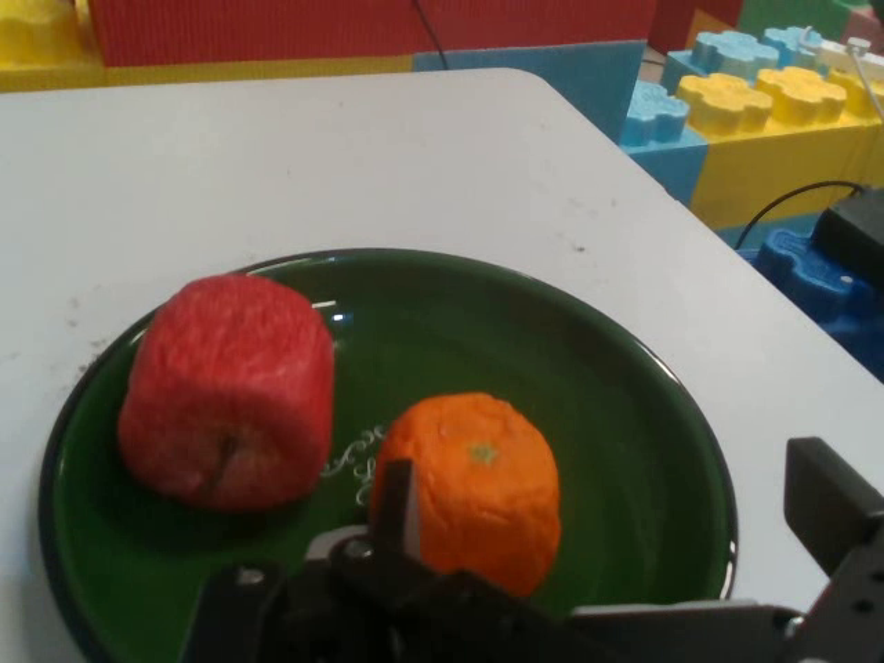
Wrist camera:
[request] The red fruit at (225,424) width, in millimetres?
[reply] Just about 62mm.
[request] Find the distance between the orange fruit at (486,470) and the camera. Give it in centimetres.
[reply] I'd say 24.6cm.
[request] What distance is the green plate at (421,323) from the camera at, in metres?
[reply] It's roughly 0.358m from the lens.
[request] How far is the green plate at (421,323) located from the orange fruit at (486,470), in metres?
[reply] The distance is about 0.122m.
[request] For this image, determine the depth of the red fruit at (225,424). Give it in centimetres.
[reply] I'd say 25.2cm.
